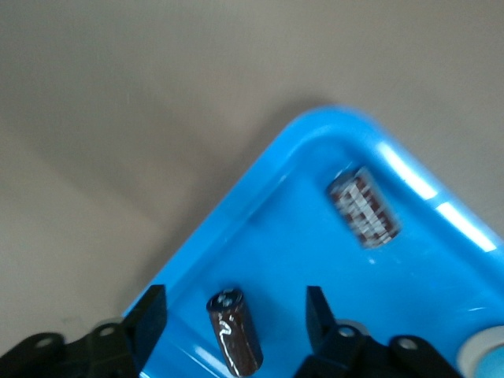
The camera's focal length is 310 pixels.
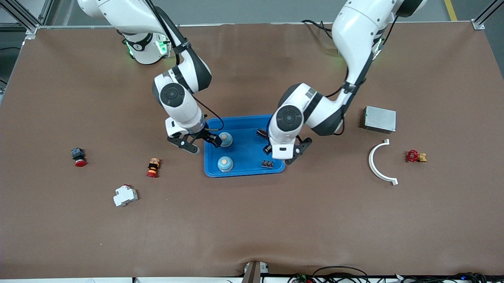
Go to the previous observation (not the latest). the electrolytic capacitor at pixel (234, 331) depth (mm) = 228
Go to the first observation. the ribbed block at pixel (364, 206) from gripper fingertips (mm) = 97
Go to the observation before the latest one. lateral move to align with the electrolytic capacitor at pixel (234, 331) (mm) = left 4
